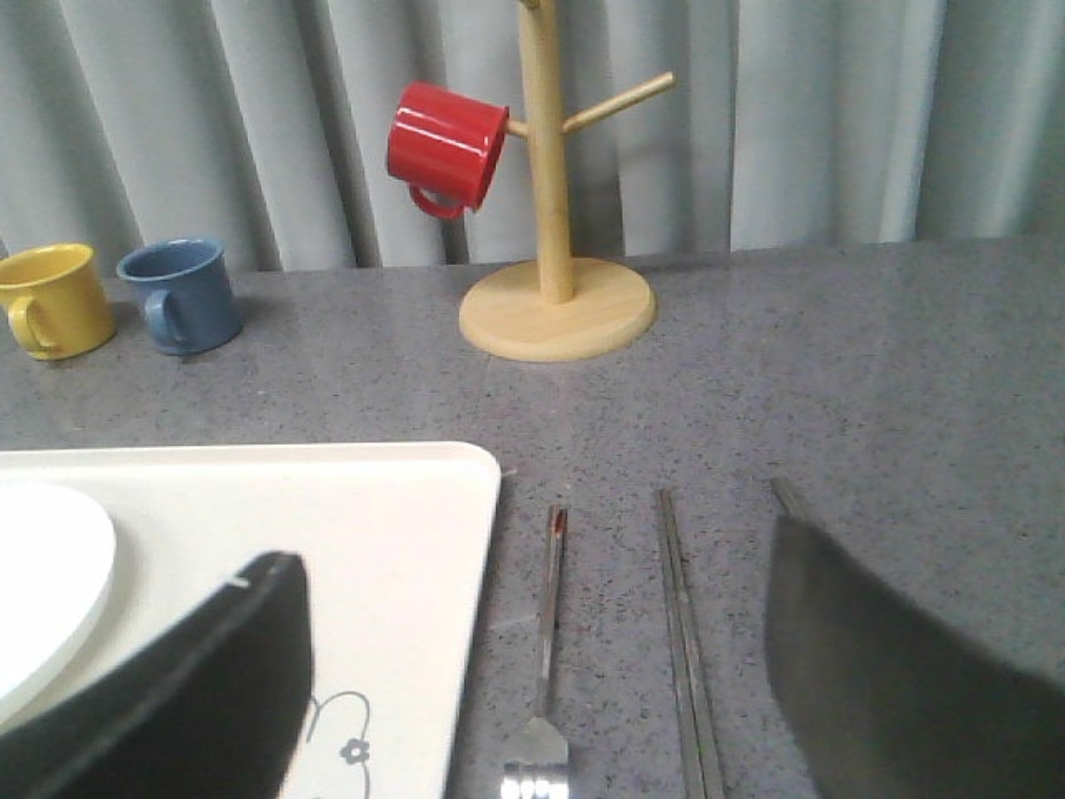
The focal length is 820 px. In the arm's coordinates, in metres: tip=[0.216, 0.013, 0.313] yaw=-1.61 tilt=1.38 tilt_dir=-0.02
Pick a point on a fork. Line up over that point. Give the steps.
Fork: pixel (544, 668)
Going straight down, the gripper lands: below the image
Offset right in the image ≈ -0.024 m
Offset up in the image ≈ 0.154 m
Image right, in the arm's axes = (cos(yaw), sin(yaw)) = (cos(-1.61), sin(-1.61)) = (-0.039, -0.999)
Image up, in the arm's axes = (-sin(yaw), cos(yaw)) = (0.999, -0.039)
Move = offset right · image right + offset up · image up = -0.024 · (-0.039, -0.999) + 0.154 · (0.999, -0.039) = (0.155, 0.018) m
Goal = tip + move = (0.216, 0.013) + (0.155, 0.018) = (0.371, 0.031) m
Length of the move = √(0.155² + 0.018²) = 0.156 m
Lined up already (within 0.02 m)? 0.156 ≥ 0.02, so no
